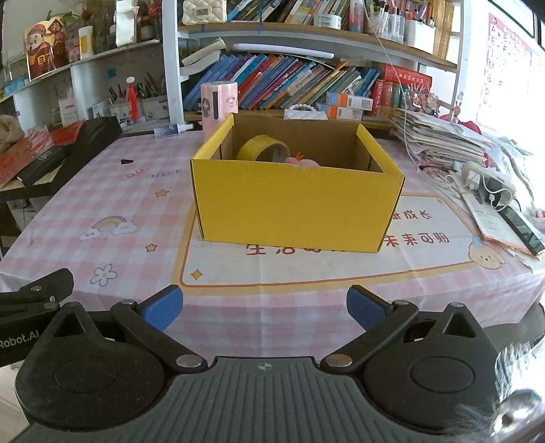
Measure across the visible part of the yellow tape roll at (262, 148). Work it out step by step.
Real size ≈ 7.8 cm
Edge pixels: (241, 146), (288, 149)
Apparent size = √((288 - 241)² + (149 - 146)²) = 47 px
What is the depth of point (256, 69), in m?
0.68
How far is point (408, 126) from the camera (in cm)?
56.4
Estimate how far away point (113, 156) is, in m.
0.58
